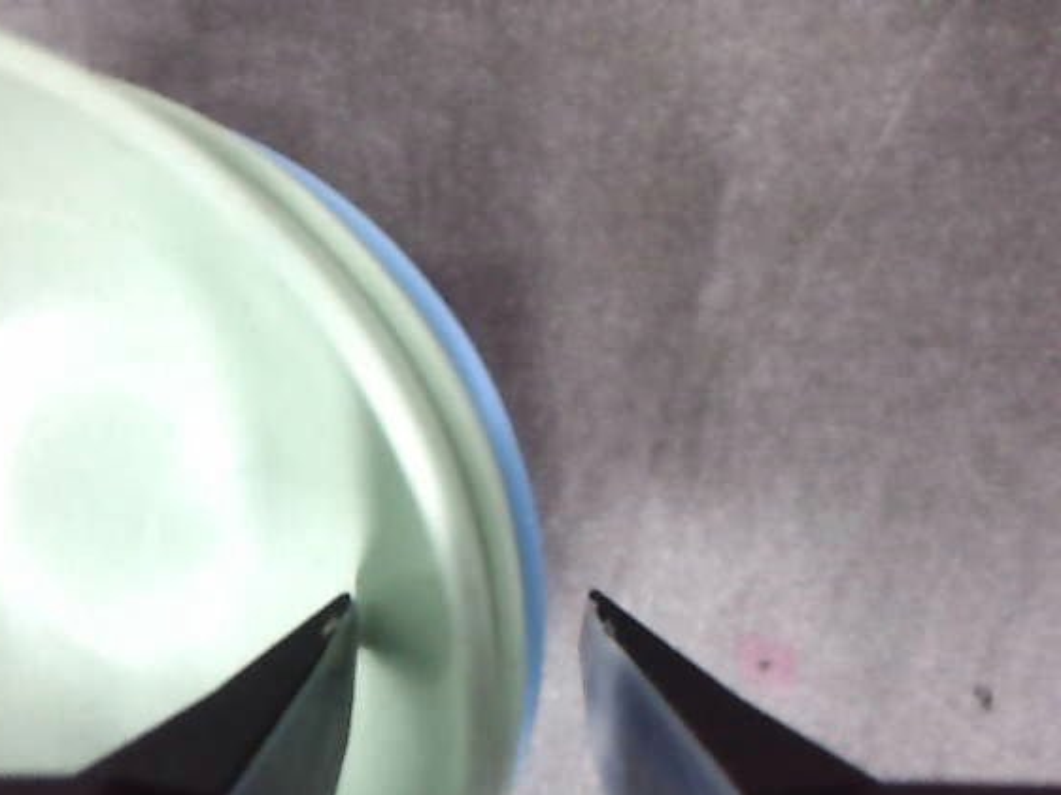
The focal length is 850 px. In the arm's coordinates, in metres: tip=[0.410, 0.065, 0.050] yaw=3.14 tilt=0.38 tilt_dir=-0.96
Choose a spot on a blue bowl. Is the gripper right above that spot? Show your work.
Blue bowl: at (497, 437)
Spot straight below the gripper: (471, 614)
Gap right in the picture ≈ 0.008 m
Gap up in the picture ≈ 0.029 m
Picture right, in the arm's axes = (cos(yaw), sin(yaw)) = (cos(3.14), sin(3.14)) = (-1.000, 0.002)
Picture up, in the arm's axes = (-sin(yaw), cos(yaw)) = (-0.002, -1.000)
Move = gap right · picture right + gap up · picture up = 0.008 · (-1.000, 0.002) + 0.029 · (-0.002, -1.000) = (-0.008, -0.029) m
Goal = tip + move = (0.410, 0.065) + (-0.008, -0.029) = (0.402, 0.036) m
Length of the move = √((-0.008)² + (-0.029)²) = 0.030 m
Lined up (within 0.02 m)? 0.030 ≥ 0.02, so no
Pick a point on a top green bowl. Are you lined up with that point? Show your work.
Top green bowl: at (97, 454)
Spot straight below the gripper: (471, 614)
Gap right in the picture ≈ -0.060 m
Gap up in the picture ≈ 0.024 m
Picture right, in the arm's axes = (cos(yaw), sin(yaw)) = (cos(3.14), sin(3.14)) = (-1.000, 0.002)
Picture up, in the arm's axes = (-sin(yaw), cos(yaw)) = (-0.002, -1.000)
Move = gap right · picture right + gap up · picture up = -0.060 · (-1.000, 0.002) + 0.024 · (-0.002, -1.000) = (0.060, -0.024) m
Goal = tip + move = (0.410, 0.065) + (0.060, -0.024) = (0.470, 0.041) m
Length of the move = √(0.060² + (-0.024)²) = 0.065 m
Lined up (within 0.02 m)? 0.065 ≥ 0.02, so no
